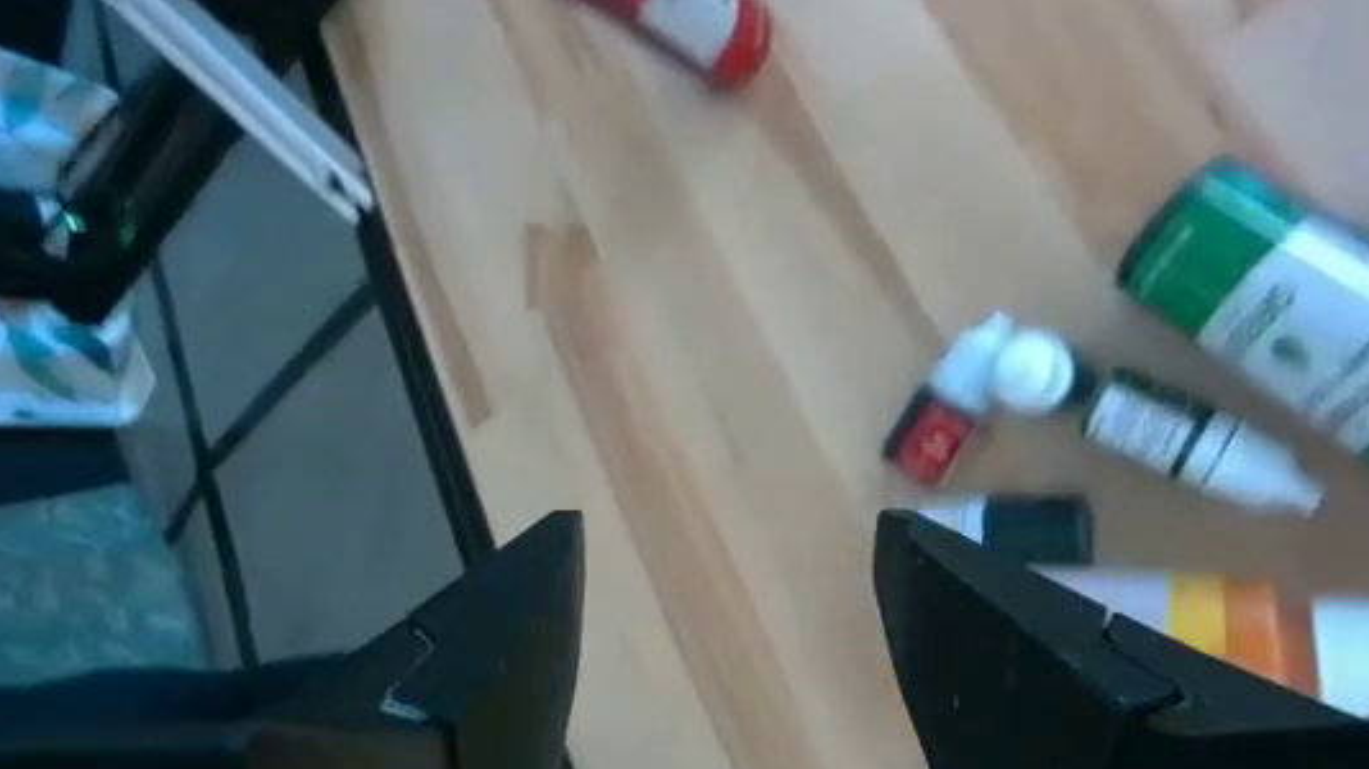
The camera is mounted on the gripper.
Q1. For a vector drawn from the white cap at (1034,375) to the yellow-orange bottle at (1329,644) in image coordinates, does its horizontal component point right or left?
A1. Right

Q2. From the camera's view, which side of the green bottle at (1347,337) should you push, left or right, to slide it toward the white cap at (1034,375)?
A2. Right

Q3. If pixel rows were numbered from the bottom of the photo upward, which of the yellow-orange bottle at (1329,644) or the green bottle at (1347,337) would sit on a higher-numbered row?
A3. The green bottle

